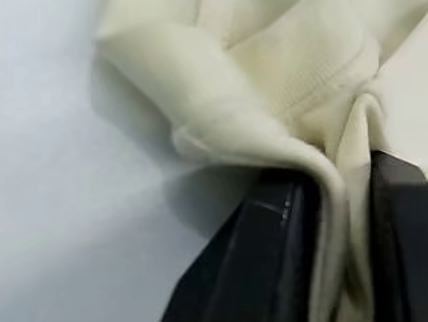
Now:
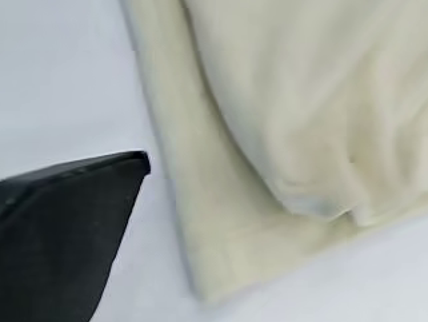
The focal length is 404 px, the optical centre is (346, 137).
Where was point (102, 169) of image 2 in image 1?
on the gripper
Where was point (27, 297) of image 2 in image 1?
on the gripper
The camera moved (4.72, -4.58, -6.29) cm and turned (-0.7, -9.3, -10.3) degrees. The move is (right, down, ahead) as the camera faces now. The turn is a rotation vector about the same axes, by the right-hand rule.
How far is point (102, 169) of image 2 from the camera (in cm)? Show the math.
In image 1: it moves with the camera, so can't triangulate
Depth by eye ~ 8.0 cm
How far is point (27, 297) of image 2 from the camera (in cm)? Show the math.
In image 1: it moves with the camera, so can't triangulate
Depth by eye ~ 6.3 cm
